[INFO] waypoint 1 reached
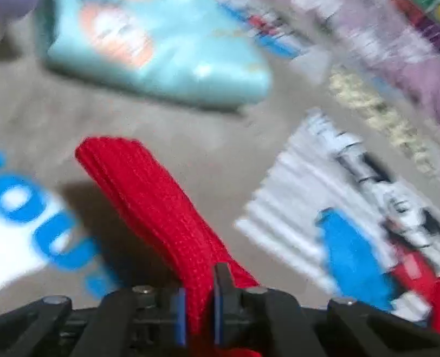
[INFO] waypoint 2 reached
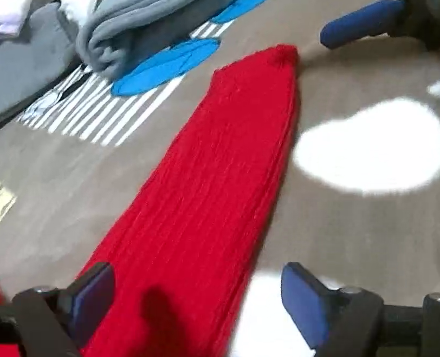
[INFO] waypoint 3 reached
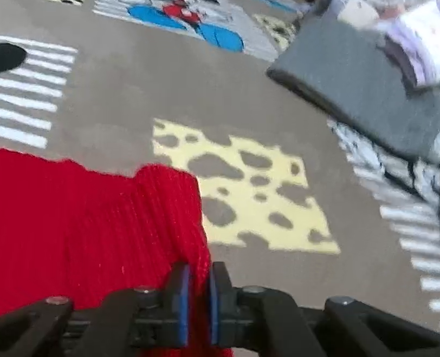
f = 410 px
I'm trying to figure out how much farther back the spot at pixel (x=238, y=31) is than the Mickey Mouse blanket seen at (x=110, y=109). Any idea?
13.1 inches

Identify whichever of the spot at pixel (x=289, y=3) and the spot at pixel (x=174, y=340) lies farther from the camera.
The spot at pixel (x=289, y=3)

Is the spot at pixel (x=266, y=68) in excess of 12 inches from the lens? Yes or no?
Yes

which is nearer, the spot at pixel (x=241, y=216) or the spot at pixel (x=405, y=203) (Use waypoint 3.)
The spot at pixel (x=241, y=216)

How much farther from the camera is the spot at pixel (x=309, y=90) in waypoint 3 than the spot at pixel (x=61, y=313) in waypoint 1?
16.6 inches

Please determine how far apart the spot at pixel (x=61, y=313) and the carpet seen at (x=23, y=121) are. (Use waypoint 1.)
6.2 inches

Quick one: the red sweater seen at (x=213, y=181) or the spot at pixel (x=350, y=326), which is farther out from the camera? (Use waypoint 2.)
The red sweater seen at (x=213, y=181)

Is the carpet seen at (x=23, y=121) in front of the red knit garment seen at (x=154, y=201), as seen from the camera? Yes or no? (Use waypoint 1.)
No

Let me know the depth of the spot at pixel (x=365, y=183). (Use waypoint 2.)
6.9 inches

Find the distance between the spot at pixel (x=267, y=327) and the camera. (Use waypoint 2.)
6.0 inches

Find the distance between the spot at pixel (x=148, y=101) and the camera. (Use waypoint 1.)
11.8 inches

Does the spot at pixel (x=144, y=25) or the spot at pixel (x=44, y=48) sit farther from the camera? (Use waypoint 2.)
The spot at pixel (x=44, y=48)

